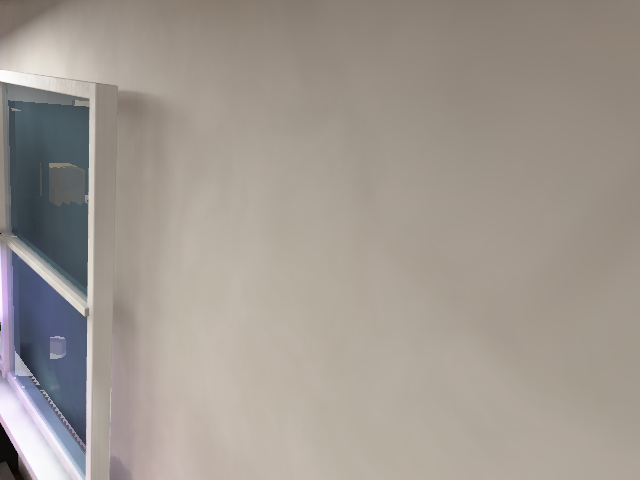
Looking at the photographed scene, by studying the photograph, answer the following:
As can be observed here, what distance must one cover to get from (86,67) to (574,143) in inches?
73.07

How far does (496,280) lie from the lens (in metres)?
0.90

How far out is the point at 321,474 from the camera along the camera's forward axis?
49.97 inches

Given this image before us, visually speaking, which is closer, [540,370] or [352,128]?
[540,370]

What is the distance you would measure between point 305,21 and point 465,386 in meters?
0.82

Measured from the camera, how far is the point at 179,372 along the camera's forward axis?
173.2 centimetres

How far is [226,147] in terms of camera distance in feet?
4.70

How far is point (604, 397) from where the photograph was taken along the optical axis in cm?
79.2

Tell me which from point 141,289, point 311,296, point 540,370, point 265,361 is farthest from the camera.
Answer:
point 141,289

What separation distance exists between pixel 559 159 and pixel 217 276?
3.231ft

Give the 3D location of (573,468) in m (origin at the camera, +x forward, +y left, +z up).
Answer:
(0.835, -0.390, -0.351)

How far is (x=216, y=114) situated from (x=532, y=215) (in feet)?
2.99

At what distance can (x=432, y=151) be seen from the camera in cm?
97.0

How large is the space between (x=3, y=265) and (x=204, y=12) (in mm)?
1778

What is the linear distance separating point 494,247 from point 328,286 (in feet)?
1.35

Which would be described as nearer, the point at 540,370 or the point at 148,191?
the point at 540,370

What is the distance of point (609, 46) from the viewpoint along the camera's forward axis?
747 mm

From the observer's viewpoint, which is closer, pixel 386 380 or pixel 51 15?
pixel 386 380

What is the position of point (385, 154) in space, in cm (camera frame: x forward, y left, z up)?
(104.8, -12.6, 16.5)

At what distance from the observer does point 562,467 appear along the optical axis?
847 mm

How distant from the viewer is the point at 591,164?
777 millimetres

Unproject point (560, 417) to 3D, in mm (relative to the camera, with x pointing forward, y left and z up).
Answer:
(843, -373, -276)

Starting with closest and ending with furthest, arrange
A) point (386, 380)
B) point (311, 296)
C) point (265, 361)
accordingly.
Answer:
point (386, 380)
point (311, 296)
point (265, 361)
